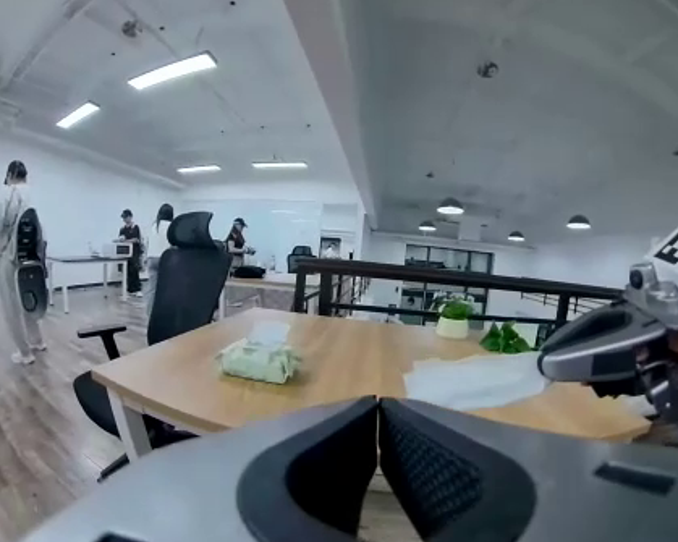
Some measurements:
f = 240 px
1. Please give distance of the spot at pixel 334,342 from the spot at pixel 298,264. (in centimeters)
64.1cm
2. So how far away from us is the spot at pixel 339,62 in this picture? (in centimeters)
121.2cm
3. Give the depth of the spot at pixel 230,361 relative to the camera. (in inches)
19.4in
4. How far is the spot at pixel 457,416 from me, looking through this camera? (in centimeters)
7.8cm
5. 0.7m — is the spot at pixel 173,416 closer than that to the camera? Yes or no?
yes
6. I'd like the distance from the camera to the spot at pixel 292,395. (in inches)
17.8in
